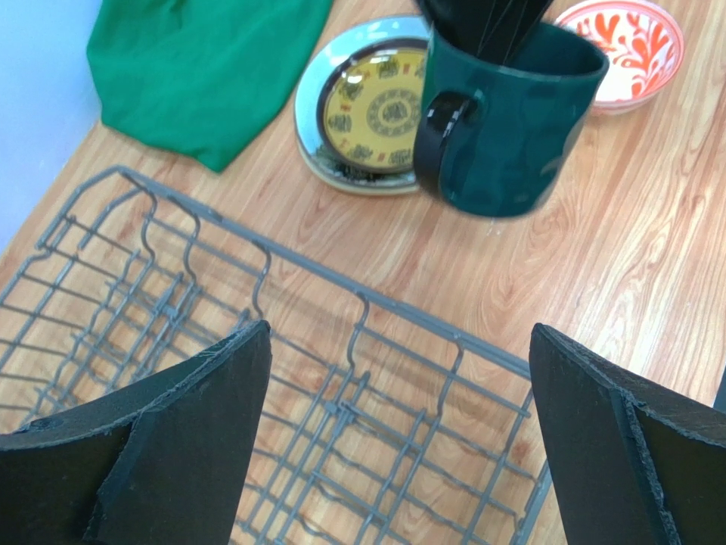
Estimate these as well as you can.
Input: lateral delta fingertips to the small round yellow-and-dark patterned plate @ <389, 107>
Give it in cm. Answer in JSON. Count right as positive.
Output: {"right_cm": -1.5}
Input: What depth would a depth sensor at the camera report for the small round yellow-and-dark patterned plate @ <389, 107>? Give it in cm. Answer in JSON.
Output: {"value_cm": 48.0}
